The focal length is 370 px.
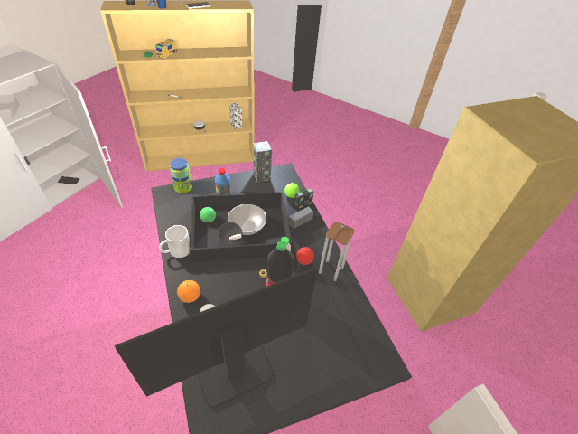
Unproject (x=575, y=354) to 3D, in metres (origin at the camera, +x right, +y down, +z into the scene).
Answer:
(1.649, 0.792, 2.118)

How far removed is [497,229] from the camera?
1515 mm

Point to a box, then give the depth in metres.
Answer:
(262, 161), 1.729 metres

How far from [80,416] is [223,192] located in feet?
4.148

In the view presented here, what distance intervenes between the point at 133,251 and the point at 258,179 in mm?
1150

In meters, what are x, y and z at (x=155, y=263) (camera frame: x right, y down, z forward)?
(-0.857, 0.299, 2.369)

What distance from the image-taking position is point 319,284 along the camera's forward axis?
142.8cm

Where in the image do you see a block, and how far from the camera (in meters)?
(301, 217), 1.599 meters

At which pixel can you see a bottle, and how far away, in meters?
(222, 183), 1.630 meters

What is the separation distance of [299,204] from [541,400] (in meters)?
1.648

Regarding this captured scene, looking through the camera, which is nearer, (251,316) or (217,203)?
(251,316)

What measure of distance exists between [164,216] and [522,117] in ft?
5.042

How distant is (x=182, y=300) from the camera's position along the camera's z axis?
1304 mm

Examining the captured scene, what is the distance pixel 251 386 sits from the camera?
114.2cm

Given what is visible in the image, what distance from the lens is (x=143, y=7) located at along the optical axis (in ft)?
7.183

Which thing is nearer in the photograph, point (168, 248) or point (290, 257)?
point (290, 257)

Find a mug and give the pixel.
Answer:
[177, 246]

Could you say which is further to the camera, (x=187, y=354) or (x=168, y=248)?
(x=168, y=248)

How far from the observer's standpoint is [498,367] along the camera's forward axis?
2.038 meters

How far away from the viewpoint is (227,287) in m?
1.391

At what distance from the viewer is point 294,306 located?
1.073m
